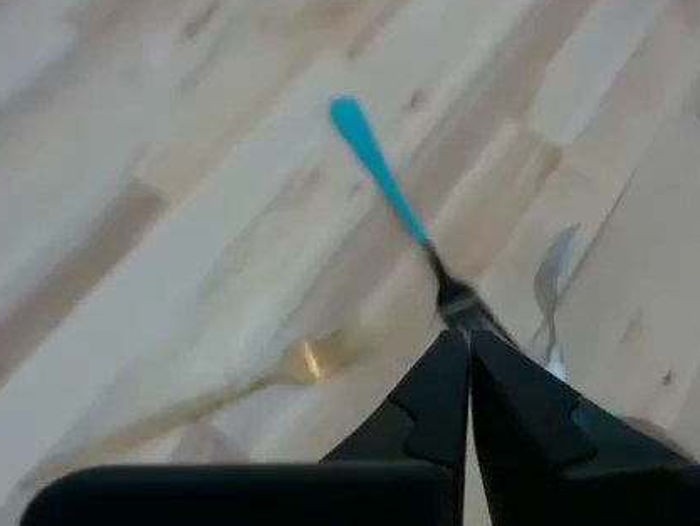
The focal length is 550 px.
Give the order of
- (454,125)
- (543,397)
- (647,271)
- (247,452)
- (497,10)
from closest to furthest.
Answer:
1. (543,397)
2. (247,452)
3. (647,271)
4. (454,125)
5. (497,10)

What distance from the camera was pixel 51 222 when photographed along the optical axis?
33.8cm

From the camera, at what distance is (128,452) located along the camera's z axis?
294 mm

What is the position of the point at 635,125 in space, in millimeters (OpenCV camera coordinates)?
(192, -93, 345)

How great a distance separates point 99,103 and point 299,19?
5.57 inches

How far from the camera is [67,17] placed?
388 millimetres

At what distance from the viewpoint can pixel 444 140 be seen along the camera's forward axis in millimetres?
346

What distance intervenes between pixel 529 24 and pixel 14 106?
1.131 feet

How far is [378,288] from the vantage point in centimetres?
31.6

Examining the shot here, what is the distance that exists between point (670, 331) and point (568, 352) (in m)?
0.064

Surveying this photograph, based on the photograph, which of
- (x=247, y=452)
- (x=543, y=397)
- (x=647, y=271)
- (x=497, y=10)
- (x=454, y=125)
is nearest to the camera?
(x=543, y=397)

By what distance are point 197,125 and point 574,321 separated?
0.860ft

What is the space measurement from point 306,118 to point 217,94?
6.0cm

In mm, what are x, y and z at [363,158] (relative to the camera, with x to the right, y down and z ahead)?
(9, -65, 343)

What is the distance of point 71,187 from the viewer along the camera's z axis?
0.345 meters

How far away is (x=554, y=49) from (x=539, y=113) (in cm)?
5.6

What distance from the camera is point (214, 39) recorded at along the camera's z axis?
0.379 metres

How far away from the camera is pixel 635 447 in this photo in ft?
0.191

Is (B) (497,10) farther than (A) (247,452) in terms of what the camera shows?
Yes

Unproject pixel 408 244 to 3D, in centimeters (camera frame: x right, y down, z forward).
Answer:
(3.6, -1.1, 32.4)

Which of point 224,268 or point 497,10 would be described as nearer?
point 224,268

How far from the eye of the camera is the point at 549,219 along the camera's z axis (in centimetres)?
32.5

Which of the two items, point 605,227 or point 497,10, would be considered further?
point 497,10
